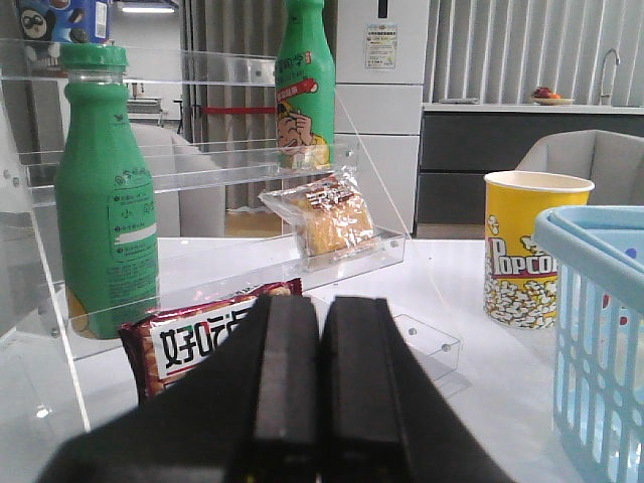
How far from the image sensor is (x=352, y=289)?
719mm

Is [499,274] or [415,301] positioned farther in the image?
[415,301]

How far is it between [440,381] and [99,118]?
38.9 centimetres

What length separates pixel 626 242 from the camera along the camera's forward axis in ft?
1.353

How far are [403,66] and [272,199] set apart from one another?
331.8cm

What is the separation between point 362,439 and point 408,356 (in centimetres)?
2.5

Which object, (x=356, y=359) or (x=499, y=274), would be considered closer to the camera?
(x=356, y=359)

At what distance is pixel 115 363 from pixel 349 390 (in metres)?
0.504

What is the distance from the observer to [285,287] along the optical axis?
0.399 meters

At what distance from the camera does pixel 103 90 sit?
329 millimetres

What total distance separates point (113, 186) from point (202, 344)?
0.124 m

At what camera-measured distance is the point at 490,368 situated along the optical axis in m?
0.518

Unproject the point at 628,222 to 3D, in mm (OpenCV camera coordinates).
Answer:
(253, 3, 412)

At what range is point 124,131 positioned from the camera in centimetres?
34.6

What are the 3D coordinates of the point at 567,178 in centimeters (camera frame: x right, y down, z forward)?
(30.4, -5.0, 61.9)

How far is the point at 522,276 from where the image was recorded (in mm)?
584

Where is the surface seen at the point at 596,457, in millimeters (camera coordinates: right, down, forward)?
(193, 168, 350)

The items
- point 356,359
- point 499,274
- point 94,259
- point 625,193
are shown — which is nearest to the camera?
point 356,359

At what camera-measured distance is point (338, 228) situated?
493 millimetres

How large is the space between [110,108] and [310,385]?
0.306 metres

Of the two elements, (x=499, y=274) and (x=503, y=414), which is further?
(x=499, y=274)

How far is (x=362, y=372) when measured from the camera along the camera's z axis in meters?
0.084

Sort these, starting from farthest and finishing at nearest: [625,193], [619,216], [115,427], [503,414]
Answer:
[625,193] > [503,414] > [619,216] > [115,427]
